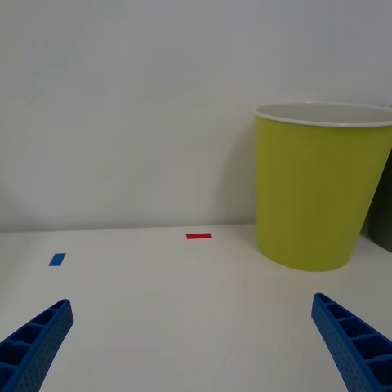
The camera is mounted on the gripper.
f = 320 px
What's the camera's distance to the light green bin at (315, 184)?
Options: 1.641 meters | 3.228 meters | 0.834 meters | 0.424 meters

0.424 meters

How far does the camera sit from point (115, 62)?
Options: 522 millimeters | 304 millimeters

522 millimeters

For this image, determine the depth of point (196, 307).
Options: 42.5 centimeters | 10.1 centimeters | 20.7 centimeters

42.5 centimeters

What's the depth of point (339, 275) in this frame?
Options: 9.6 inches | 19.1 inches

19.1 inches

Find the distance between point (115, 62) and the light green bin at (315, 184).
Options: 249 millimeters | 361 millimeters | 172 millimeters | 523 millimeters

361 millimeters

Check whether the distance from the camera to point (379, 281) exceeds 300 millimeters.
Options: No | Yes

Yes

